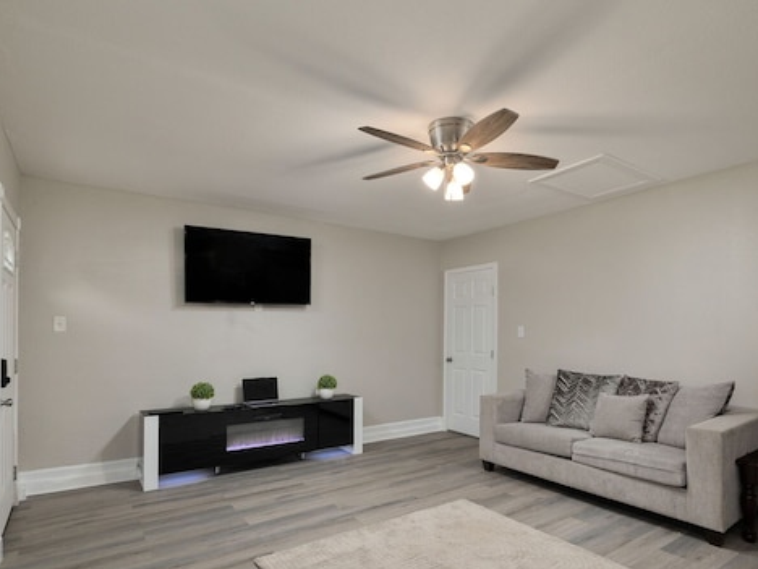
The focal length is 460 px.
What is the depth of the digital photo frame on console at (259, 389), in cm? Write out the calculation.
Endpoints: (241, 391), (278, 388)
Actual size ~ 36.7 cm
Size in the image = sqrt((278 - 241)**2 + (391 - 388)**2) = 37 px
Depth = focal length * actual size / size in the image = 460 * 36.7 / 37 = 456.3 cm
